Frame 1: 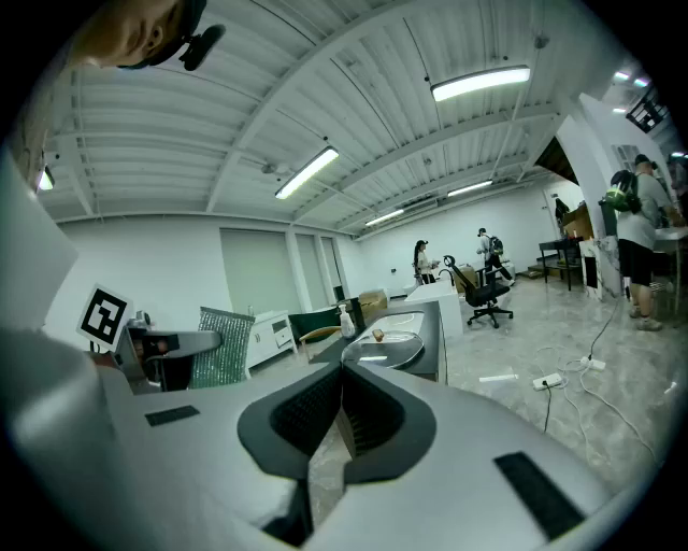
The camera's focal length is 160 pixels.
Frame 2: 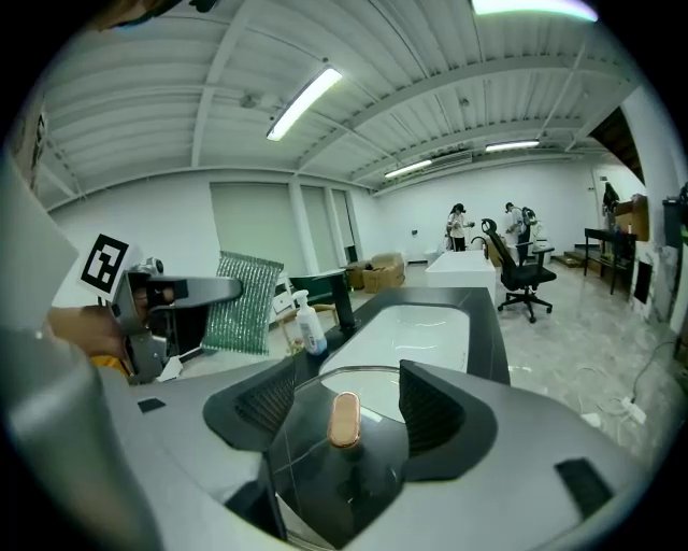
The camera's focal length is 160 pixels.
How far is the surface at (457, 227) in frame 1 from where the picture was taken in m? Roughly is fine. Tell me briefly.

Close to 4.1 m.

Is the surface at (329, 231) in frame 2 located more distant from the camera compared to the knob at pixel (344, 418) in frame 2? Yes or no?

Yes

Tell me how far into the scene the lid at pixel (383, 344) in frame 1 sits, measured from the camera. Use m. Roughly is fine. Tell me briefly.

Close to 0.6 m.

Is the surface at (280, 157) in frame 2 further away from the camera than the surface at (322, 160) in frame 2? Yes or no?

No

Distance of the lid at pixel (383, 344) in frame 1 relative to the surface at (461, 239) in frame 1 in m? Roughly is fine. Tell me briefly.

Approximately 5.1 m.

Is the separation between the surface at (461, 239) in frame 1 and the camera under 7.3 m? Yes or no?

Yes

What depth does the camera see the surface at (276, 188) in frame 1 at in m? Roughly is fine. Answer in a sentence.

I'd estimate 2.5 m.

